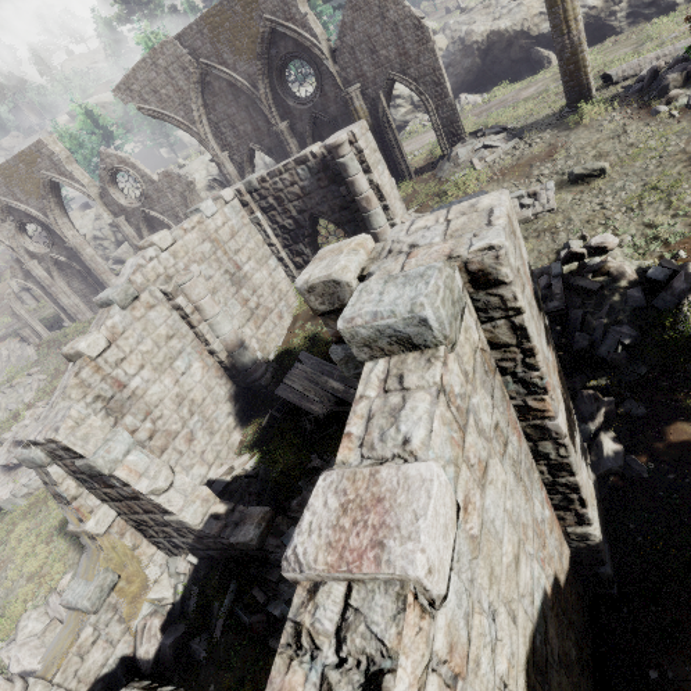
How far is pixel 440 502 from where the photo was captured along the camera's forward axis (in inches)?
87.9

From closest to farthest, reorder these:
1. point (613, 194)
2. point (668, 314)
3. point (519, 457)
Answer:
1. point (519, 457)
2. point (668, 314)
3. point (613, 194)

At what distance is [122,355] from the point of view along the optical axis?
37.0 feet

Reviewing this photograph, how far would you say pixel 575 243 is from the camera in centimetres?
1101

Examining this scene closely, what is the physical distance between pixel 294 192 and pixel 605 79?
13.1m

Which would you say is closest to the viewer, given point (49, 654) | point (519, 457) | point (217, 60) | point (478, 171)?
point (519, 457)

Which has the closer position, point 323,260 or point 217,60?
point 323,260

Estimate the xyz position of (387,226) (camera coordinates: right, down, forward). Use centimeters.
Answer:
(145, -396, 1451)

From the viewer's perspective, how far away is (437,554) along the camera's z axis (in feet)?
6.91

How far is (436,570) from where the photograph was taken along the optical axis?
207 centimetres

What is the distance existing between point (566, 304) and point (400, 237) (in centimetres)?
633

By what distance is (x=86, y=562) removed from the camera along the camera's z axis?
33.8 feet

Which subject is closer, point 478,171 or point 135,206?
point 478,171

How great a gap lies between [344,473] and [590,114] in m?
16.9

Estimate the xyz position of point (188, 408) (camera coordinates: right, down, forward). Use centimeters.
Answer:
(-422, 169, 1260)

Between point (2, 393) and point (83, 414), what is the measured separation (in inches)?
909

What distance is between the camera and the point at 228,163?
22883 mm

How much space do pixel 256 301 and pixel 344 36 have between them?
1134cm

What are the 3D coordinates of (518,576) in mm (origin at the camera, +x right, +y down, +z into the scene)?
(1366, 1803, 3461)

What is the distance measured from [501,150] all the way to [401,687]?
59.2ft

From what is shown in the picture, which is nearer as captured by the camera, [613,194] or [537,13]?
[613,194]

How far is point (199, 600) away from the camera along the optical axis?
34.4 feet

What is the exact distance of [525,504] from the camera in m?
4.09
